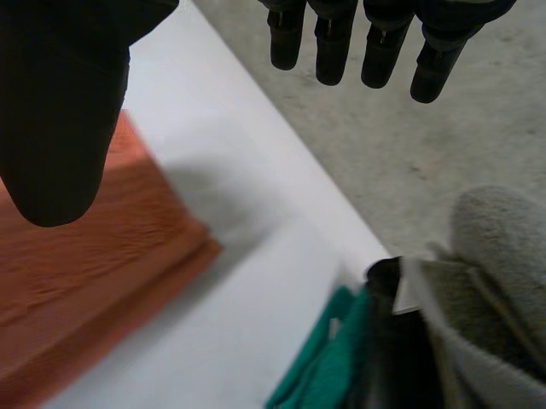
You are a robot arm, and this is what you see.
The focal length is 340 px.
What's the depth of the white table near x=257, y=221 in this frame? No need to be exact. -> Maybe 11 inches.
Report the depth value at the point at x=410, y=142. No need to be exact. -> About 20 inches.
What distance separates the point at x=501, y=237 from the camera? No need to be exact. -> 6 inches, roughly.
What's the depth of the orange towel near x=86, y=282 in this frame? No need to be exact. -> Roughly 5 inches from the viewpoint.
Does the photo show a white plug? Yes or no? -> No
